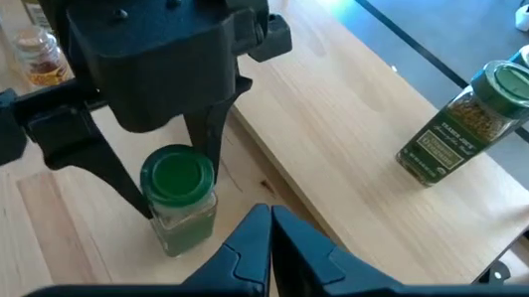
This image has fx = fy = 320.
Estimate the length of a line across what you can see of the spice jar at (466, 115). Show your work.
Physical size ≈ 4.2 cm
Opposite edges: (453, 99), (489, 145)
Apparent size = √((489 − 453)² + (145 − 99)²) = 58 px
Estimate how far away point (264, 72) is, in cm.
34.3
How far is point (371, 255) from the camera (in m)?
0.252
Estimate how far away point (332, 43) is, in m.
0.383
